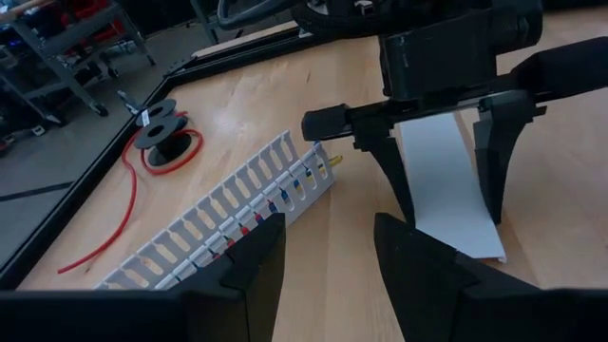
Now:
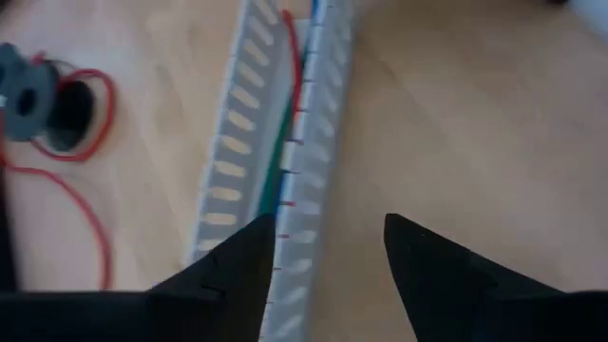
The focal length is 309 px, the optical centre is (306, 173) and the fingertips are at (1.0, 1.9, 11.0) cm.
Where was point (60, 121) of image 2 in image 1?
[162, 150]
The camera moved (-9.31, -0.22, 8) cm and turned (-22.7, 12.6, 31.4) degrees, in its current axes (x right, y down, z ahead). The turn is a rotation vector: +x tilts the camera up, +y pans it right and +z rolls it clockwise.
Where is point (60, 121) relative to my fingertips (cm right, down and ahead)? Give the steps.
Same point in image 1: (162, 150)
Lens distortion: small, but the parallax is too slight for a reliable depth
Depth ≈ 25.6 cm
Right of the camera ≈ -20.7 cm
Down from the camera ≈ -4.4 cm
Offset = (right, down, depth) - fingertips = (-20.7, -4.4, 25.6) - (1.0, 1.9, 11.0) = (-21.7, -6.3, 14.6) cm
Between the fingers? no
